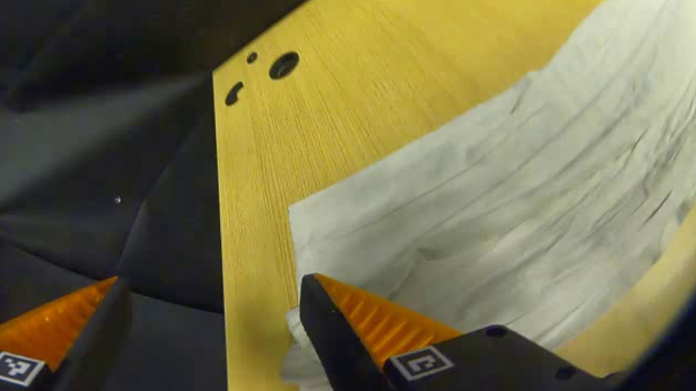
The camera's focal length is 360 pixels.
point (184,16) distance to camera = 43 cm
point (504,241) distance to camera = 23 cm
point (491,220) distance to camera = 25 cm
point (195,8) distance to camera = 42 cm
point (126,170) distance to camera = 55 cm
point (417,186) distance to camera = 29 cm
